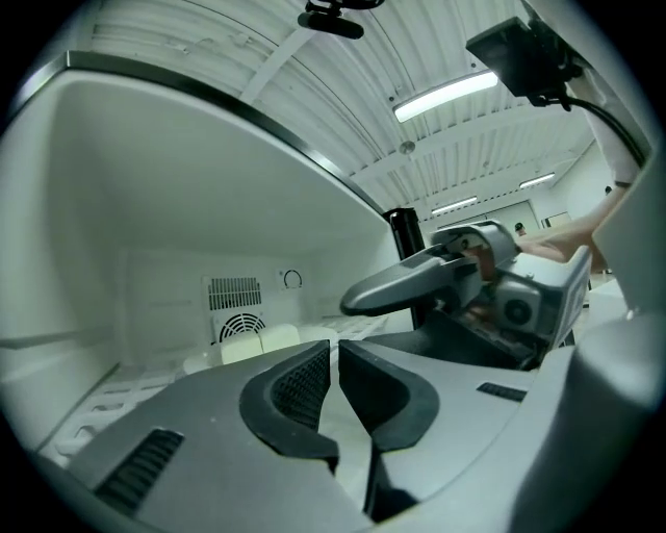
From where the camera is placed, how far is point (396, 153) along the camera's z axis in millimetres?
3338

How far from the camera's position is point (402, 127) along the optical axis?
2620 millimetres
